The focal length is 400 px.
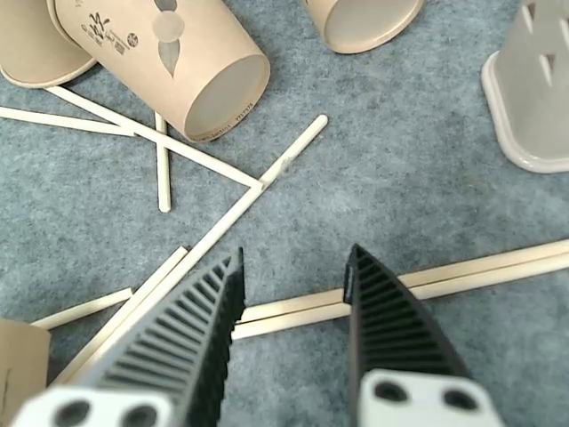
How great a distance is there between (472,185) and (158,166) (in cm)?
15.1

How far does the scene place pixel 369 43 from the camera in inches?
8.54

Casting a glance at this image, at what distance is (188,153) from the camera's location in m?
0.20

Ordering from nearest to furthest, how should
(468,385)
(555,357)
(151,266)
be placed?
(468,385), (555,357), (151,266)

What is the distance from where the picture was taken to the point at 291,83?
218mm

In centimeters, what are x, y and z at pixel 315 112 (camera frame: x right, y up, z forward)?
(1.7, 5.3, 20.9)

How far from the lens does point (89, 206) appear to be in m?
0.20

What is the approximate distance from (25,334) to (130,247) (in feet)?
0.18

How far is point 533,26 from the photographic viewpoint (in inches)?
6.14

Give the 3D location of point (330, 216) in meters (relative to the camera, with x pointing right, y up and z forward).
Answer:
(0.022, -0.001, 0.186)

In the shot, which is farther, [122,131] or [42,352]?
[122,131]

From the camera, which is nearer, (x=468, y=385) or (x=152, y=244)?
(x=468, y=385)

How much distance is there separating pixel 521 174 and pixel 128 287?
7.33 inches

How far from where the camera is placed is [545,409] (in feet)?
0.48

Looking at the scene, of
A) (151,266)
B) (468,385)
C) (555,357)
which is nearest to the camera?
(468,385)

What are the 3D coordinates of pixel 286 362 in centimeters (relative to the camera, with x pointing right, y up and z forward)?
(0.1, -6.0, 16.3)

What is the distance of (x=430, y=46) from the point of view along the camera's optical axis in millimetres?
216

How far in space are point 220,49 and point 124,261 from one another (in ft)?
0.35

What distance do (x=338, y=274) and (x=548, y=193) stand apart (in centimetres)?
9.9

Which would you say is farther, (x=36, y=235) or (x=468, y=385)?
(x=36, y=235)

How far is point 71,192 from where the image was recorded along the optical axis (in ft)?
0.68

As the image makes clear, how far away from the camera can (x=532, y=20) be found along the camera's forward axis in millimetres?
156

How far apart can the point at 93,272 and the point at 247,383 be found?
8.9 centimetres
